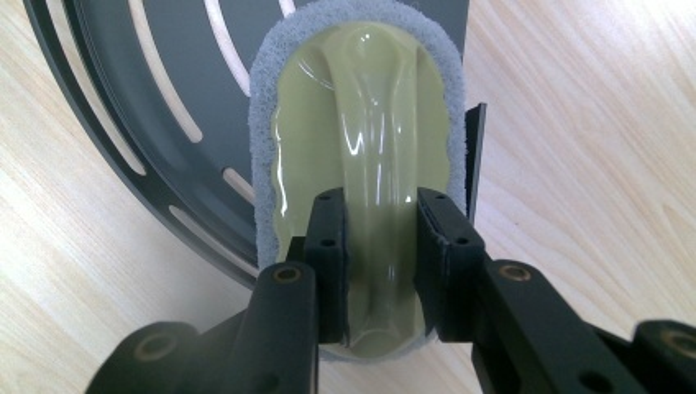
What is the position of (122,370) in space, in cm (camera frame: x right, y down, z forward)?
(-3.4, 2.6, 5.3)

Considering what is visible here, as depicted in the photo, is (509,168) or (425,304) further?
(509,168)

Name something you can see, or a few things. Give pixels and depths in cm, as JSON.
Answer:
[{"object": "scrubber", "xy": [361, 123], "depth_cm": 9.1}]

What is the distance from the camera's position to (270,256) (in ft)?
0.43

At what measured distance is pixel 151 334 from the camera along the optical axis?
0.06 metres

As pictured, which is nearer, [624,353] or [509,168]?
[624,353]

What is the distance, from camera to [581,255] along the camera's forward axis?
0.23 metres

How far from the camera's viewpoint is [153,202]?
0.17 meters

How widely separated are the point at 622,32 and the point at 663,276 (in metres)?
0.16

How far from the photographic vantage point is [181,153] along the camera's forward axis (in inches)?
7.90

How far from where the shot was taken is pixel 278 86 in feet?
0.34

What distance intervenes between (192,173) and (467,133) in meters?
0.15

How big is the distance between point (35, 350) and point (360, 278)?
22.4 cm

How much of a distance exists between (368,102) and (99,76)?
176mm

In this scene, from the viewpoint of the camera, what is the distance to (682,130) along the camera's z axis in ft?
0.73

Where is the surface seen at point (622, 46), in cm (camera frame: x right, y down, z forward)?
(16.9, -9.2, 21.6)

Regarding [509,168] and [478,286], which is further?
[509,168]

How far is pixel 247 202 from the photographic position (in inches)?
8.11
